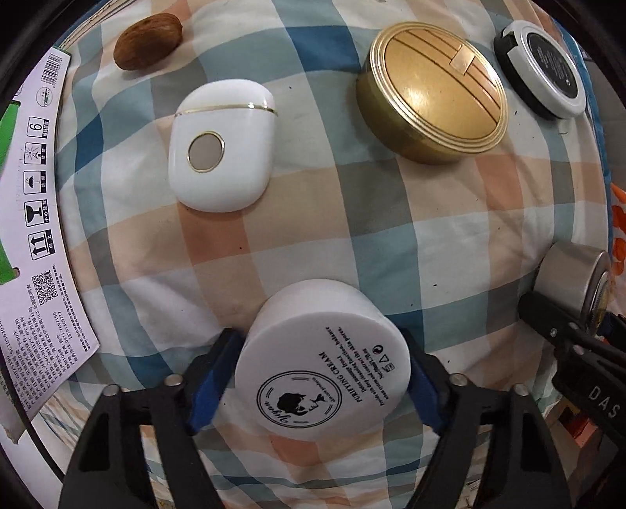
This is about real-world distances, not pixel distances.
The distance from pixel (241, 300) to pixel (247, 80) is 9 cm.
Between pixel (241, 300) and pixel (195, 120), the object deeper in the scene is pixel (241, 300).
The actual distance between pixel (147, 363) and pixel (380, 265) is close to 13 cm.
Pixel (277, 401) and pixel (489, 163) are 14 cm apart.
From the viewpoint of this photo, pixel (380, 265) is 9 cm away.
